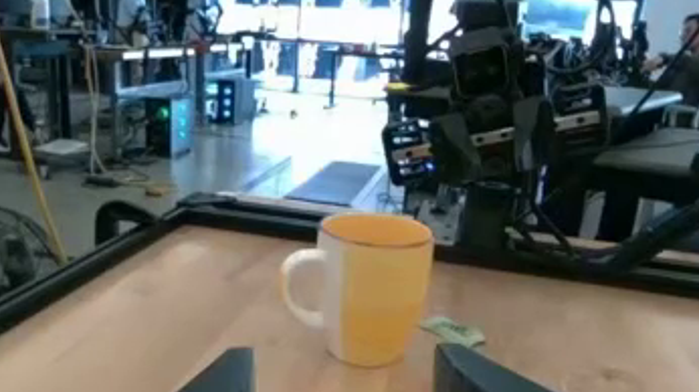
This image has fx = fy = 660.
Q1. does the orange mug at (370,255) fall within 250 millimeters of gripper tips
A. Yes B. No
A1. B

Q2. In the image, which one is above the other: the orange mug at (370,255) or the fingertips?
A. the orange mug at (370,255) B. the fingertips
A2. A

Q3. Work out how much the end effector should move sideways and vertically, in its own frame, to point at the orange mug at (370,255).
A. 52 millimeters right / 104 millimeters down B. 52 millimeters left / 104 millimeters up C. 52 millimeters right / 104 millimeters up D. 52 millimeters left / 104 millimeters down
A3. A

